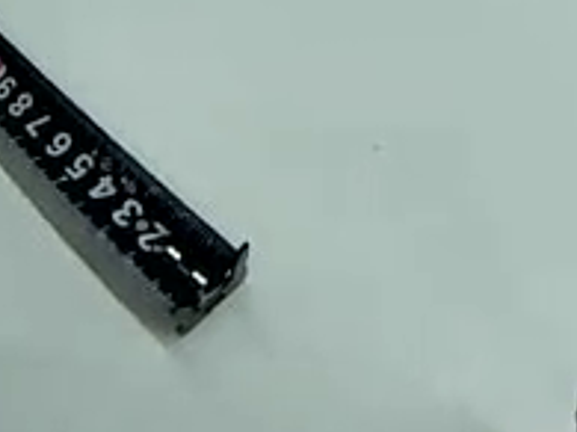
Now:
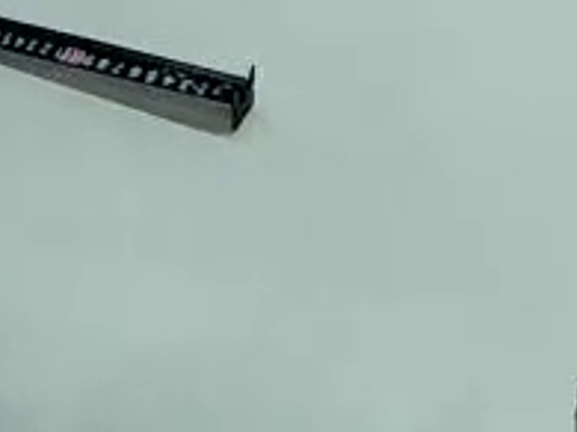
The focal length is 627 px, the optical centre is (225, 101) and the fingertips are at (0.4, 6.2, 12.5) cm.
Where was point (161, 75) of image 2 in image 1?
[96, 170]
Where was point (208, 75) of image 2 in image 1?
[172, 209]
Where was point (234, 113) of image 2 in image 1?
[192, 307]
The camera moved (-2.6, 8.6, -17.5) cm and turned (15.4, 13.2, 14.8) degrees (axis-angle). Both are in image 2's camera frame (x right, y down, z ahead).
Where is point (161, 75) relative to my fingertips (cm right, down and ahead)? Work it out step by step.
Match in image 1: (96, 170)
Lens distortion: small
Corrected for the turn = (96, 170) rotated by (-15.4, -13.2, -14.8) degrees = (-31, 420)
Shift in y = 420 - 75 = 345 px
Pixels from centre = 420 - 101 = 319 px
Depth = (focal length * move down - pixels from centre * move ahead) / shift = (627 * 8.6 - 319 * (-17.5)) / 345 = (5392.2 - (-5582.5)) / 345 = 10974.7 / 345 = 31.8 cm
Right of the camera = (x - centre x) * depth / focal length = (161 - 225) * 31.8 / 627 = -3.2 cm
Down from the camera = (y - centre y) * depth / focal length = (75 - 101) * 31.8 / 627 = -1.3 cm
From the fingertips = (right, down, depth) - fingertips = (-3.2, -1.3, 31.8) - (0.4, 6.2, 12.5) = (-3.6, -7.5, 19.3) cm
If I closed now, would that point be between the fingertips? no
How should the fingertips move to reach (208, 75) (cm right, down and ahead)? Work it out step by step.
Match in image 1: (172, 209)
Lens distortion: small
Corrected for the turn = (172, 209) rotated by (-15.4, -13.2, -14.8) degrees = (68, 436)
Shift in y = 436 - 75 = 361 px
Pixels from centre = 436 - 101 = 335 px
Depth = (focal length * move down - pixels from centre * move ahead) / shift = (627 * 8.6 - 335 * (-17.5)) / 361 = (5392.2 - (-5862.5)) / 361 = 11254.7 / 361 = 31.2 cm
Right of the camera = (x - centre x) * depth / focal length = (208 - 225) * 31.2 / 627 = -0.8 cm
Down from the camera = (y - centre y) * depth / focal length = (75 - 101) * 31.2 / 627 = -1.3 cm
From the fingertips = (right, down, depth) - fingertips = (-0.8, -1.3, 31.2) - (0.4, 6.2, 12.5) = (-1.2, -7.5, 18.7) cm
If I closed now, would that point be between the fingertips? no
